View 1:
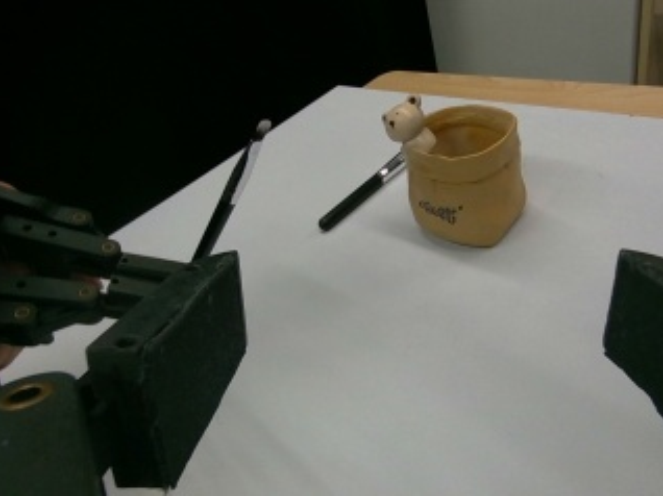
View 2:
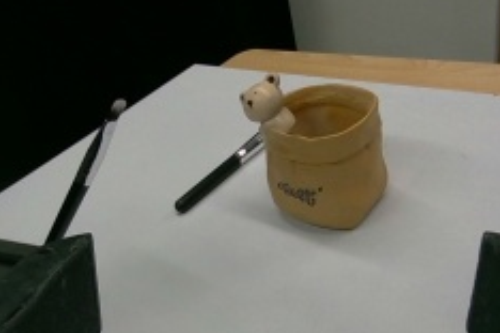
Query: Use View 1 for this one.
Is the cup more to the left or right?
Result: right
